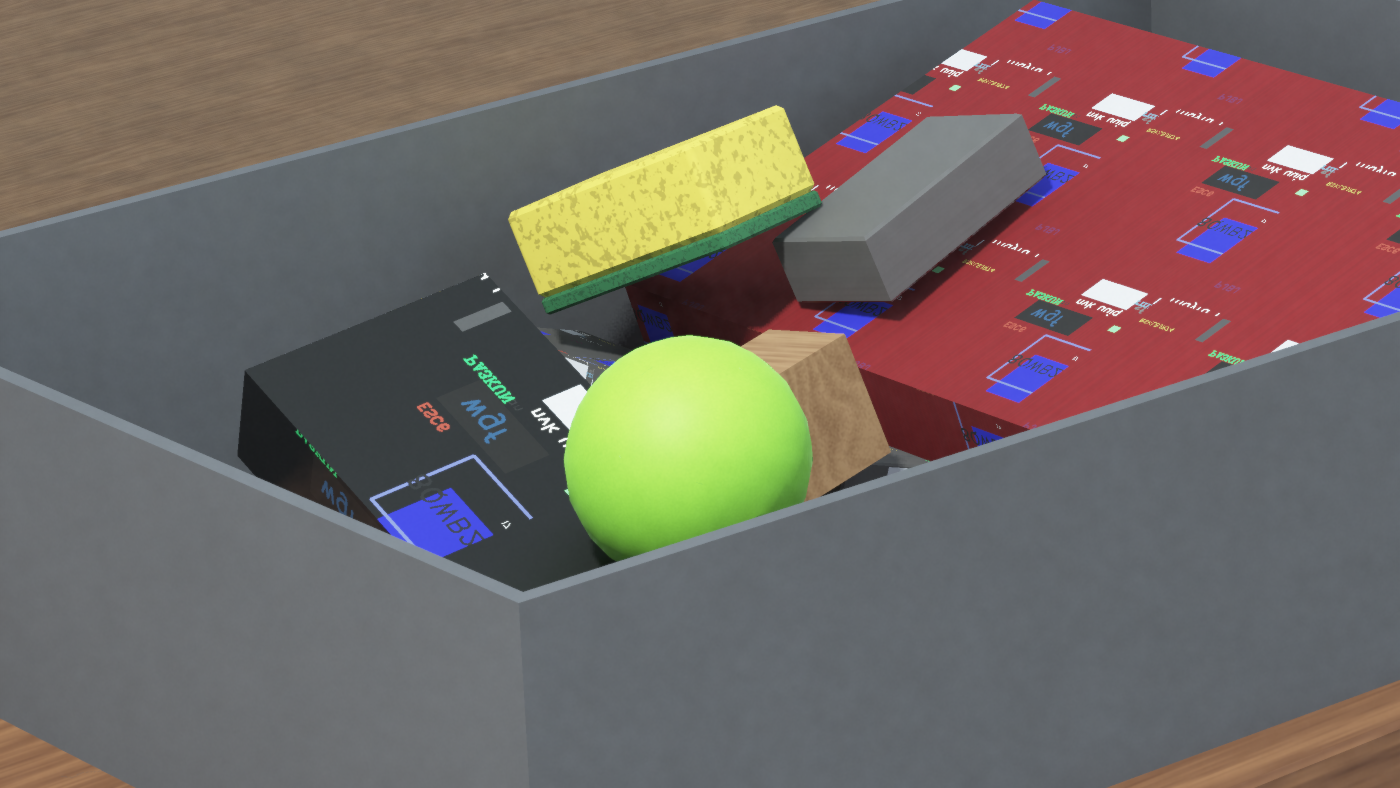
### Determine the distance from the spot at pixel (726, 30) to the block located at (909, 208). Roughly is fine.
3.4 m

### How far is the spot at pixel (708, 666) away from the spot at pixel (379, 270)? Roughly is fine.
0.4 m

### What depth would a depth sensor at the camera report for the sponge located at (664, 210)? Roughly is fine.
2.1 m

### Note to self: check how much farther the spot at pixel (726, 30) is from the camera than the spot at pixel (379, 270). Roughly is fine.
3.4 m

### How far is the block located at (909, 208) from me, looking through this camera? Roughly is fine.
2.1 m

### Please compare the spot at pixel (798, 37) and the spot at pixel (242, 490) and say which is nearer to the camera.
the spot at pixel (242, 490)

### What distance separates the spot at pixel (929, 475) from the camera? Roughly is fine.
1.8 m

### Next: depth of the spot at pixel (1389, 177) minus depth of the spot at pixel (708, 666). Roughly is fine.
0.3 m

